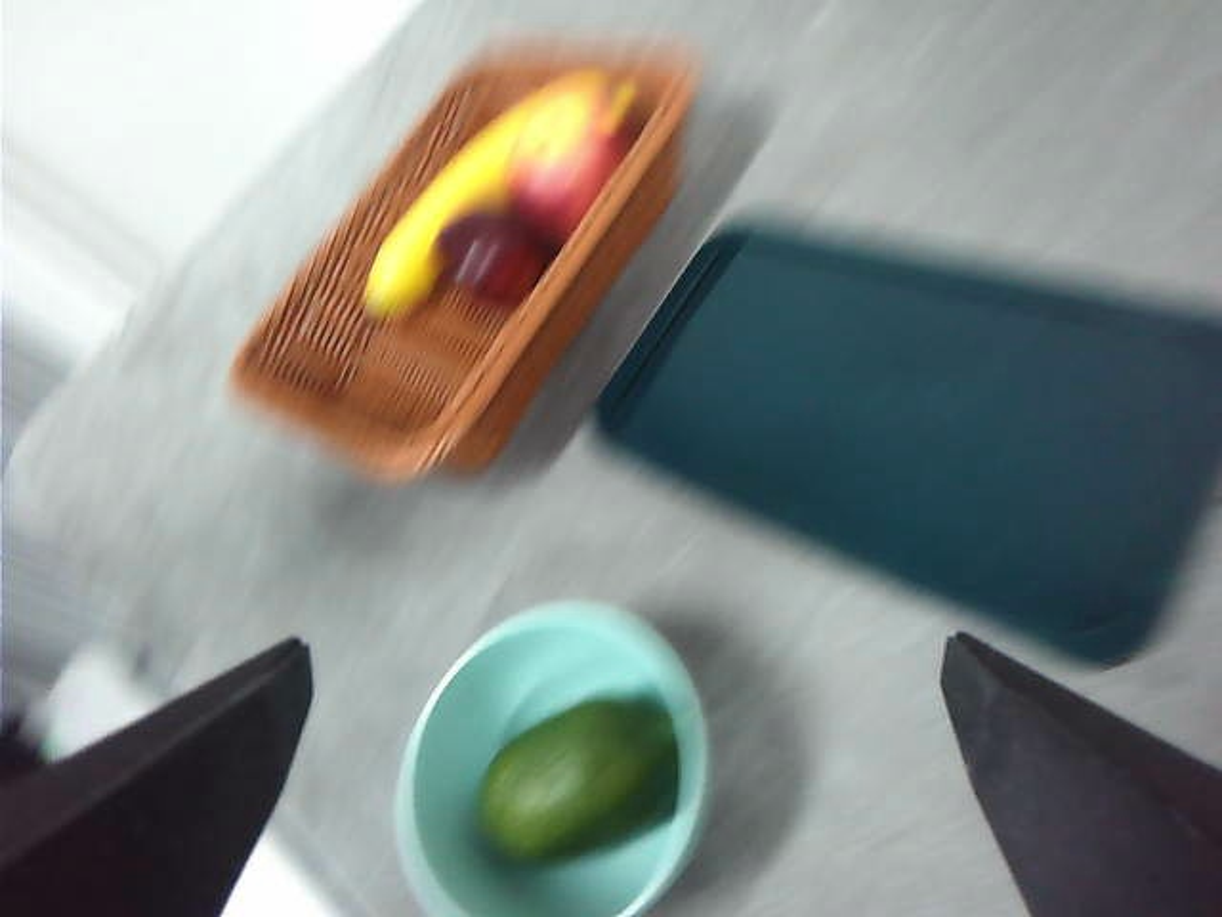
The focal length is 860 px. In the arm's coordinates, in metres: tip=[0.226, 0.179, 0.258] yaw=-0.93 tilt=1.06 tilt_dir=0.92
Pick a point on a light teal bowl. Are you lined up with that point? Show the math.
Light teal bowl: at (562, 654)
Going straight down, the gripper lands at: (921, 908)
Gap right in the picture ≈ -0.119 m
Gap up in the picture ≈ 0.094 m
Picture right, in the arm's axes = (cos(yaw), sin(yaw)) = (cos(-0.93), sin(-0.93)) = (0.598, -0.802)
Picture up, in the arm's axes = (-sin(yaw), cos(yaw)) = (0.802, 0.598)
Move = gap right × picture right + gap up × picture up = -0.119 × (0.598, -0.802) + 0.094 × (0.802, 0.598) = (0.004, 0.152) m
New position = tip + move = (0.226, 0.179) + (0.004, 0.152) = (0.230, 0.331) m
Distance to move = √(0.004² + 0.152²) = 0.152 m
Lined up (within 0.02 m)? 0.152 ≥ 0.02, so no
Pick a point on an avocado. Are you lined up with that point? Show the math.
Avocado: at (587, 778)
Going straight down, the gripper lands at: (921, 908)
Gap right in the picture ≈ -0.099 m
Gap up in the picture ≈ 0.039 m
Picture right, in the arm's axes = (cos(yaw), sin(yaw)) = (cos(-0.93), sin(-0.93)) = (0.598, -0.802)
Picture up, in the arm's axes = (-sin(yaw), cos(yaw)) = (0.802, 0.598)
Move = gap right × picture right + gap up × picture up = -0.099 × (0.598, -0.802) + 0.039 × (0.802, 0.598) = (-0.028, 0.103) m
New position = tip + move = (0.226, 0.179) + (-0.028, 0.103) = (0.198, 0.282) m
Distance to move = √((-0.028)² + 0.103²) = 0.107 m
Lined up (within 0.02 m)? 0.107 ≥ 0.02, so no
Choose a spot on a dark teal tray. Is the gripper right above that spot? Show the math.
Dark teal tray: at (999, 440)
Going straight down, the gripper lands at: (921, 908)
Gap right in the picture ≈ 0.065 m
Gap up in the picture ≈ 0.171 m
Picture right, in the arm's axes = (cos(yaw), sin(yaw)) = (cos(-0.93), sin(-0.93)) = (0.598, -0.802)
Picture up, in the arm's axes = (-sin(yaw), cos(yaw)) = (0.802, 0.598)
Move = gap right × picture right + gap up × picture up = 0.065 × (0.598, -0.802) + 0.171 × (0.802, 0.598) = (0.176, 0.050) m
New position = tip + move = (0.226, 0.179) + (0.176, 0.050) = (0.402, 0.229) m
Distance to move = √(0.176² + 0.050²) = 0.183 m
Lined up (within 0.02 m)? 0.183 ≥ 0.02, so no
